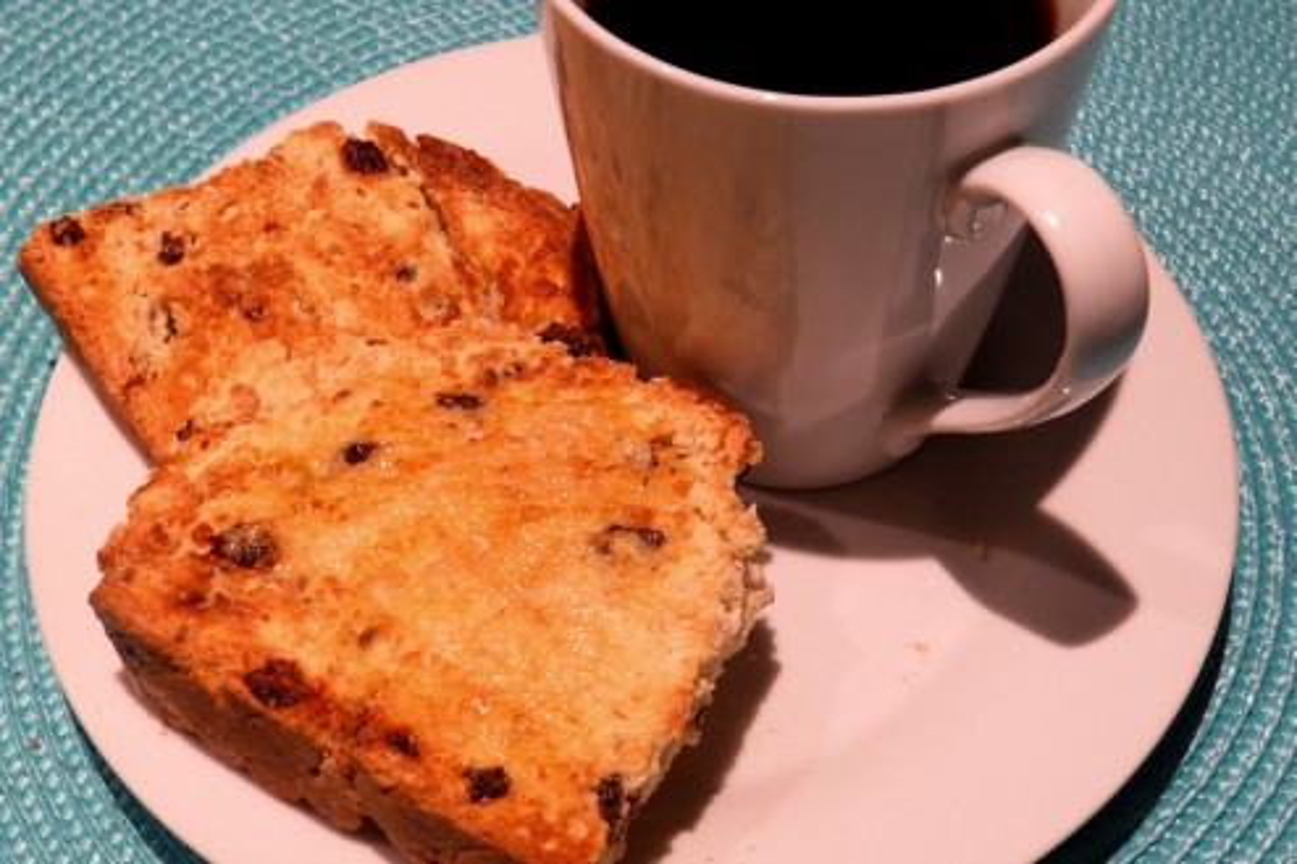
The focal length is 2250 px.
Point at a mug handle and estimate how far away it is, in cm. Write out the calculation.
Pixel: (1083, 282)
Edge pixels: (985, 432), (1093, 172)
Size in pixels = √((1093 − 985)² + (432 − 172)²) = 282 px
True size ≈ 4.4 cm
Distance = focal length × true size / size in pixels = 2250 × 4.4 / 282 = 35.1 cm
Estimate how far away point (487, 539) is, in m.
0.379
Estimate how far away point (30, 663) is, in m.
0.425
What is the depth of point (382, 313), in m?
0.413
